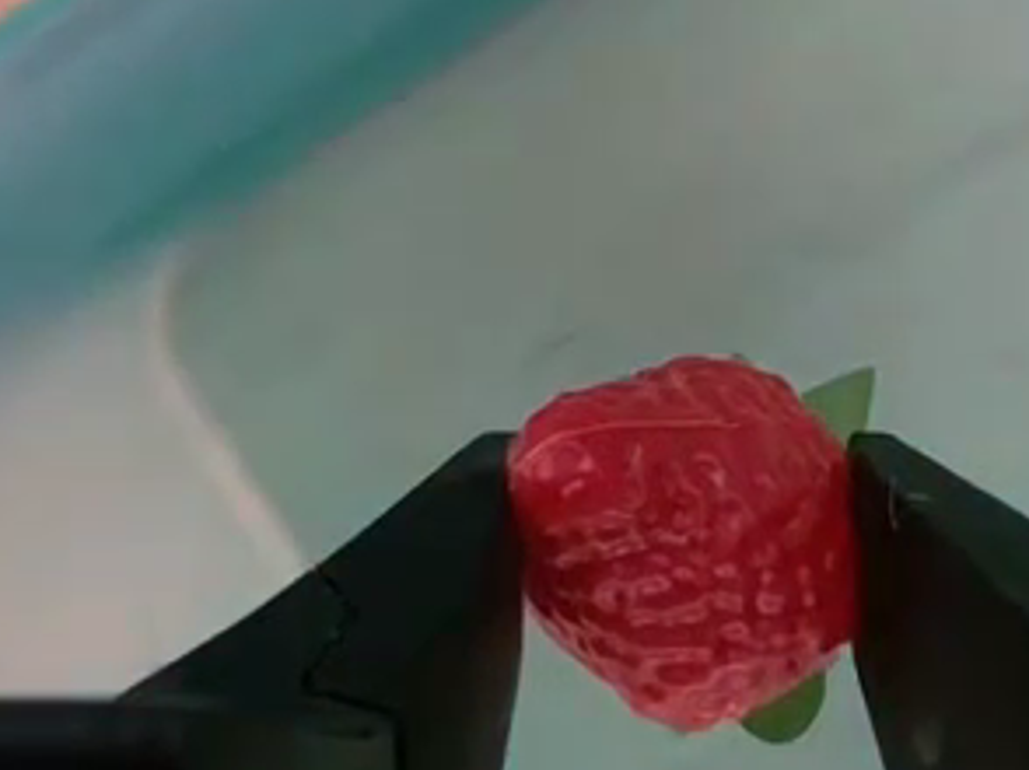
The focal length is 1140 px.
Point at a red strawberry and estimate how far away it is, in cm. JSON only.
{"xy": [680, 463], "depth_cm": 9.1}
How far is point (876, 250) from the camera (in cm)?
13.8
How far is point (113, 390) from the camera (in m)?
0.15
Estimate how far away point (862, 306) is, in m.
0.14
